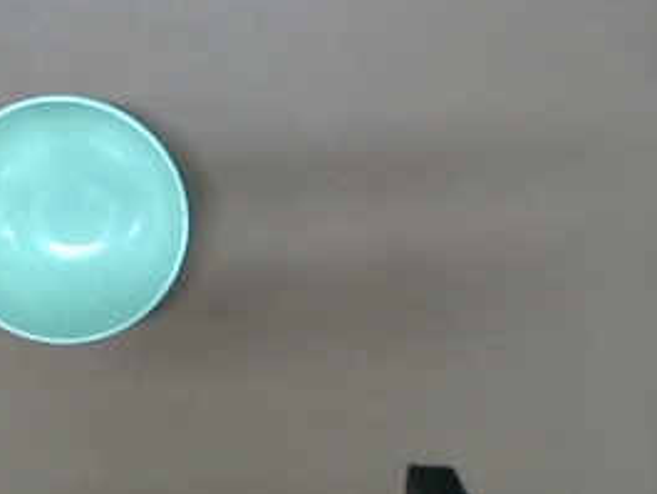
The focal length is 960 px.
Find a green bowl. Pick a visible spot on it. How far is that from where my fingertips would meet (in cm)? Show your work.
Where the fingertips would meet: pixel (131, 485), depth ≈ 16.4 cm
Green bowl: pixel (58, 204), depth ≈ 56.4 cm
Ahead = object depth - fingertip depth = 56.4 - 16.4 = 40.0 cm
Right of the fingertips ≈ -6.9 cm
Down from the fingertips ≈ -1.9 cm
Total distance = √(ahead² + right² + down²) = √(40.0² + (-6.9)² + (-1.9)²) = 40.6 cm
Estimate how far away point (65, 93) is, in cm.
56.3
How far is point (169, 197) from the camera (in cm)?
54.5
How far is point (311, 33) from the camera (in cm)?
55.3
